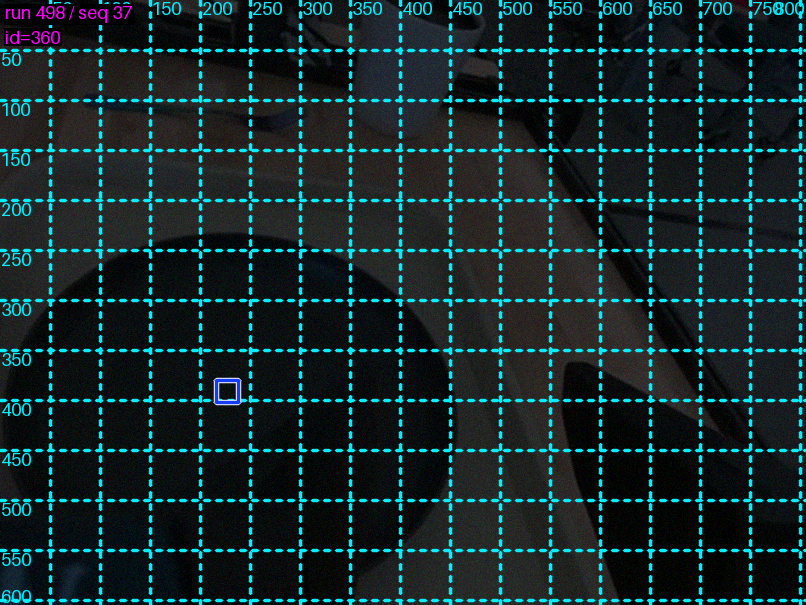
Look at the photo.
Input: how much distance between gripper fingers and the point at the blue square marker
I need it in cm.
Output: 28.0 cm
